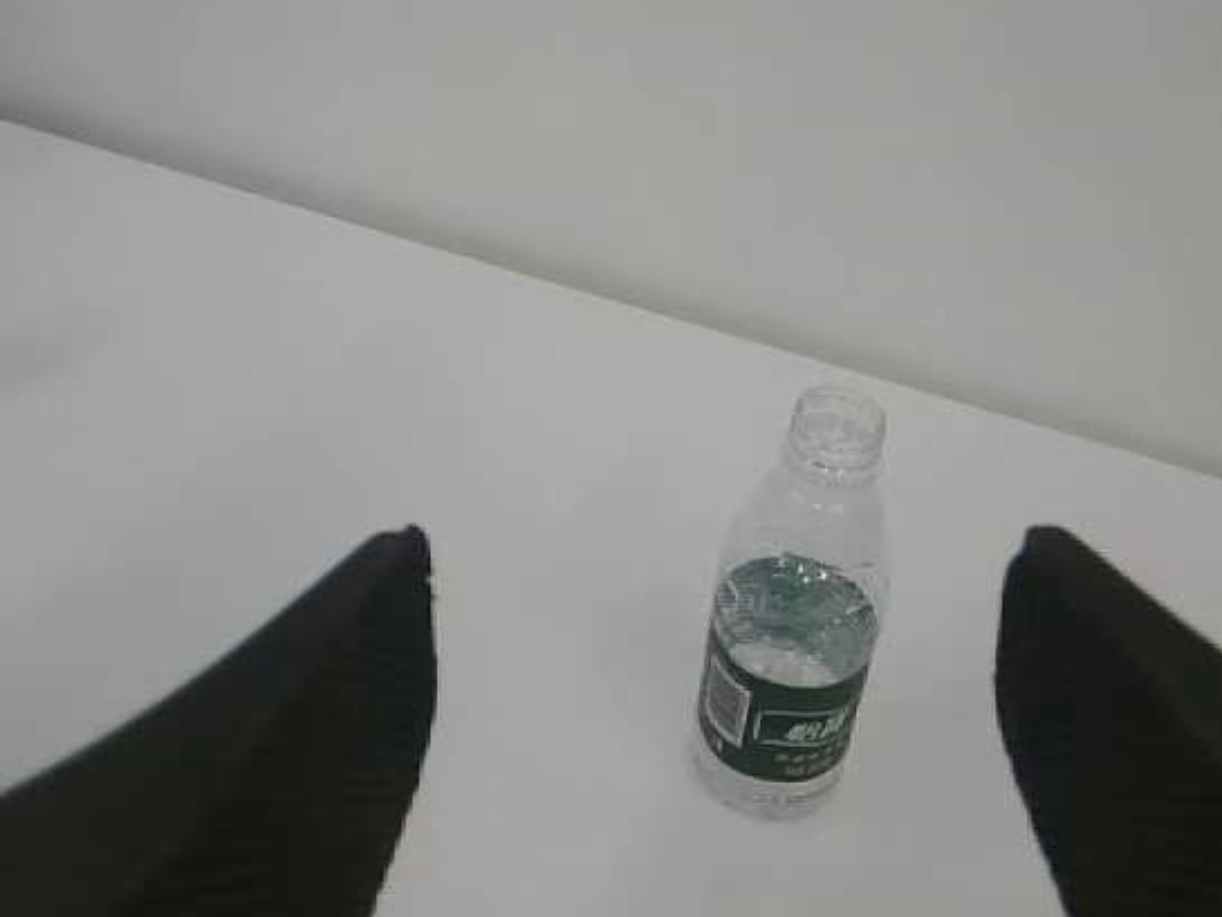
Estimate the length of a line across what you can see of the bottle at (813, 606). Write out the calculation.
Physical span ≈ 5.7 cm
Endpoints: (717, 582), (881, 623)
Apparent span = √((881 − 717)² + (623 − 582)²) = 169 px
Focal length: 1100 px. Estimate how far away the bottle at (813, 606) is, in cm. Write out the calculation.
Distance = focal length × physical span ÷ apparent span = 1100 × 5.7 ÷ 169 = 37.1 cm
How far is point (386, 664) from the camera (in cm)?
10.3
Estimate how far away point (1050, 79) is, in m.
0.56
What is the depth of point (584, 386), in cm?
62.9
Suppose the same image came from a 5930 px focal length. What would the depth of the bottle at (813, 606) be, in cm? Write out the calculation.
Distance = focal length × physical span ÷ apparent span = 5930 × 5.7 ÷ 169 = 200.0 cm
